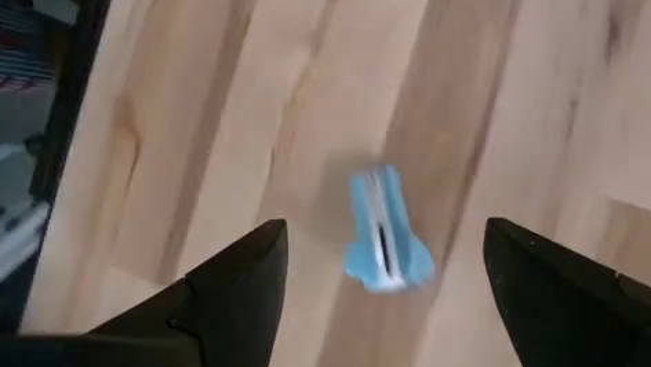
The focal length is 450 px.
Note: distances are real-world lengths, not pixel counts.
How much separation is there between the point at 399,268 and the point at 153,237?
139mm

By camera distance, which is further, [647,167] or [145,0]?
[145,0]

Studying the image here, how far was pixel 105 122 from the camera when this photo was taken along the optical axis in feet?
0.873

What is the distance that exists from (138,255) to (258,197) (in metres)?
0.080

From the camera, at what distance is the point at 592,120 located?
183 mm

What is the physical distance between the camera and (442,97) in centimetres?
20.3

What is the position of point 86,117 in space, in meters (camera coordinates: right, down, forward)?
(-0.141, -0.039, 0.270)

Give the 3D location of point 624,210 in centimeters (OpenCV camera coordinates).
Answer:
(12.4, 1.1, 17.9)

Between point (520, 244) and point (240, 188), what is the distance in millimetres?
170

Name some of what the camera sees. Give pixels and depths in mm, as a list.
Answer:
- pale blue stapler remover [384, 235]: 199 mm

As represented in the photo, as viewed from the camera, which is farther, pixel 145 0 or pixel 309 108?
pixel 145 0

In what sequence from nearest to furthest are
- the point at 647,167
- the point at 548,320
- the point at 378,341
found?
the point at 548,320, the point at 647,167, the point at 378,341

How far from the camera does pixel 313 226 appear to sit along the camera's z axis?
22.4 cm

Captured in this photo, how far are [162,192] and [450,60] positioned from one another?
0.550 ft

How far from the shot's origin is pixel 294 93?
0.227 m

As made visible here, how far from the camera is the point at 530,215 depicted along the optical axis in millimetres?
191

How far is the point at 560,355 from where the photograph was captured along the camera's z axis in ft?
0.248

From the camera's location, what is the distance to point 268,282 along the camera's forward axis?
89mm
